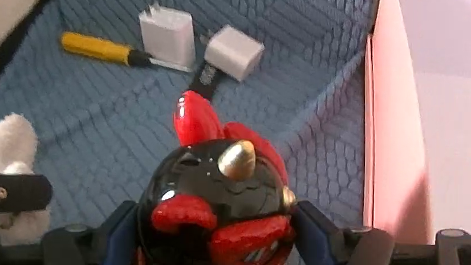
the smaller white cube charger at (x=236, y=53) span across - 5.0 cm
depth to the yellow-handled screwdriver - 44.3 cm
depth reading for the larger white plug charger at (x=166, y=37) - 41.1 cm
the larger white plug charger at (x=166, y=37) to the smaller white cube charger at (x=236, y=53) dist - 7.2 cm
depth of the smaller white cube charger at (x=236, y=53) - 39.7 cm
